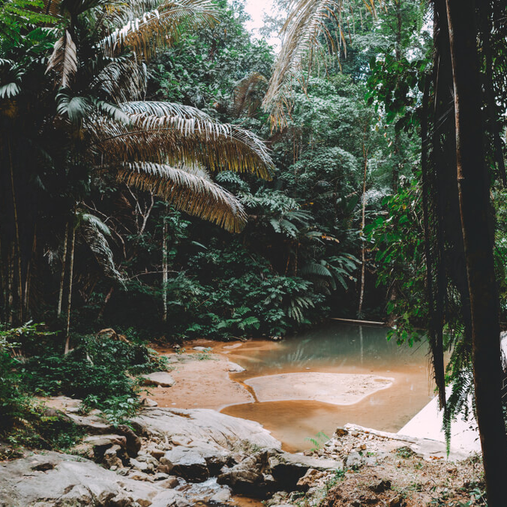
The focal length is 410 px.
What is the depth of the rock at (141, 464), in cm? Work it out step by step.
Edge pixels: (129, 459), (155, 467)
Actual span ≈ 29.1 cm
Apparent span = √((155 − 129)² + (467 − 459)²) = 27 px
Distance from the camera = focal length × actual span ÷ apparent span = 410 × 29.1 ÷ 27 = 441.9 cm
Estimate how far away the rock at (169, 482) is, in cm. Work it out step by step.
Edge pixels: (156, 482), (179, 482)
Actual span ≈ 24.3 cm
Apparent span = 179 − 156 = 23 px
Distance from the camera = focal length × actual span ÷ apparent span = 410 × 24.3 ÷ 23 = 433.2 cm
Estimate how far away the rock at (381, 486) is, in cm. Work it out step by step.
Edge pixels: (368, 485), (391, 485)
Actual span ≈ 18.1 cm
Apparent span = 391 − 368 = 23 px
Distance from the camera = focal length × actual span ÷ apparent span = 410 × 18.1 ÷ 23 = 322.7 cm
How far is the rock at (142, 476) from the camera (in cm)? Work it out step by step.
Edge pixels: (128, 473), (153, 479)
Actual span ≈ 27.0 cm
Apparent span = √((153 − 128)² + (479 − 473)²) = 26 px
Distance from the camera = focal length × actual span ÷ apparent span = 410 × 27.0 ÷ 26 = 425.8 cm
